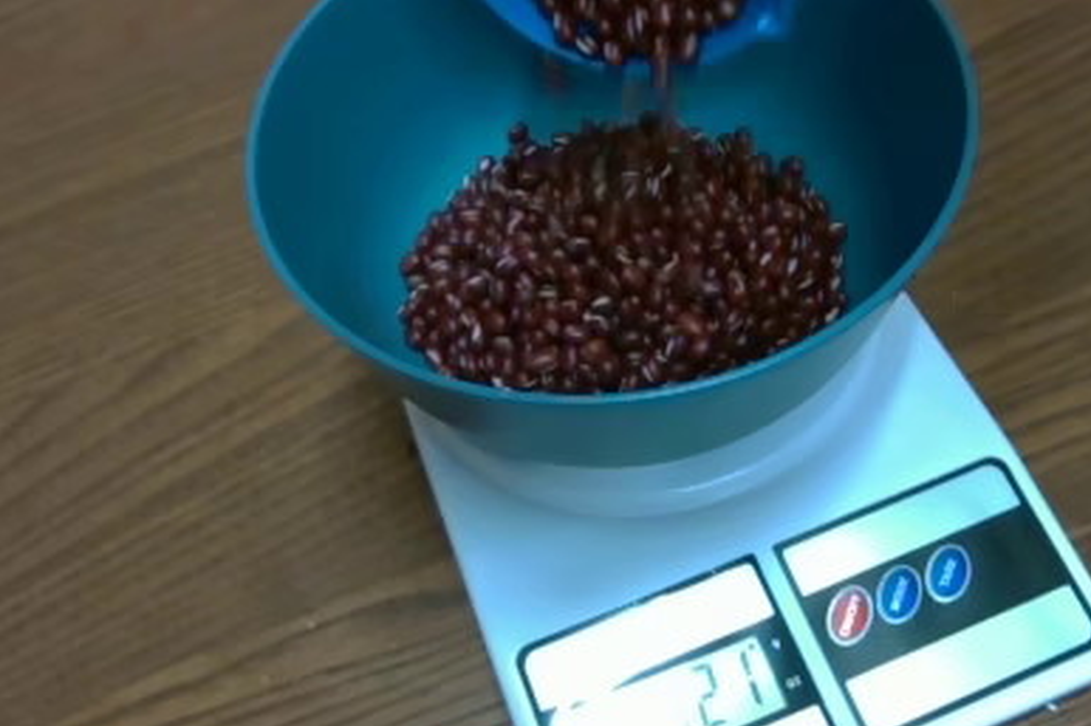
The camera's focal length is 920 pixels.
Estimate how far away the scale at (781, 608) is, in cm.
24.5
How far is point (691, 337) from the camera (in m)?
0.229
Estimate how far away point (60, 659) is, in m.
0.267
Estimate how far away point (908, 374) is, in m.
0.262
